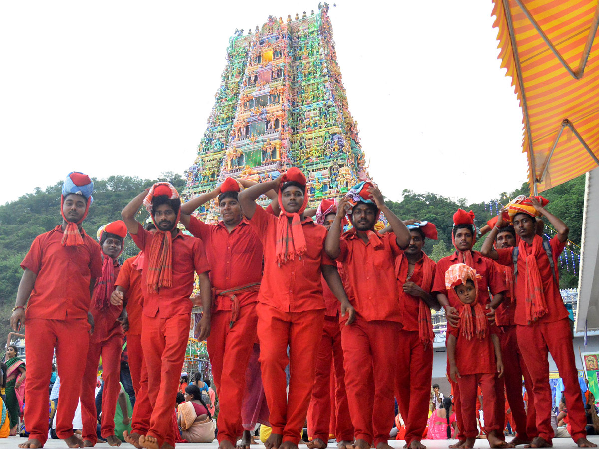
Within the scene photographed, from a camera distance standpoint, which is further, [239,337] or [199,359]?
[199,359]

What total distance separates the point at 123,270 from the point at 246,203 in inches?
66.9

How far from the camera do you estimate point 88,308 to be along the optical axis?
472 centimetres

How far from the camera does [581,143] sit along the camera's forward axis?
5824 mm

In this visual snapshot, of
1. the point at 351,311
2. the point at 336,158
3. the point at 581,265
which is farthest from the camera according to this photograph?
the point at 336,158

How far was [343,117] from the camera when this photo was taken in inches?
973

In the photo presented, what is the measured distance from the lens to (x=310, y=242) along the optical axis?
161 inches

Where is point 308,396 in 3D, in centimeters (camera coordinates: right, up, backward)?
(6, -117, -372)

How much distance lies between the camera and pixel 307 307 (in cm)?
384

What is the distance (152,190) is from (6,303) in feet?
103

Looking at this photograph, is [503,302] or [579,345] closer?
[503,302]

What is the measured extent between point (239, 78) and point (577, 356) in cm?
2033

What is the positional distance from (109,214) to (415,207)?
23.1 m

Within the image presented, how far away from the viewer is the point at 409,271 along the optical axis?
16.9 feet

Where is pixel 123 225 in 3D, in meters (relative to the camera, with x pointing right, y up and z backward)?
(-1.75, -0.01, -5.43)

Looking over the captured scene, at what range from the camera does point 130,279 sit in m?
5.10

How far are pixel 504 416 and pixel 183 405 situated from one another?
3.55 m

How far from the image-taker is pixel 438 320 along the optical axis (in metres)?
19.9

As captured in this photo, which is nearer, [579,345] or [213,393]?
[213,393]

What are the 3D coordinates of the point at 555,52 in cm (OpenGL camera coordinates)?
(207, 139, -441)

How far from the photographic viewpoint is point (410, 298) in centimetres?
493

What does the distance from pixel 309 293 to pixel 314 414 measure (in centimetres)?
137

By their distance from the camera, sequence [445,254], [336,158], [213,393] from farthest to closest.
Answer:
[445,254] > [336,158] > [213,393]
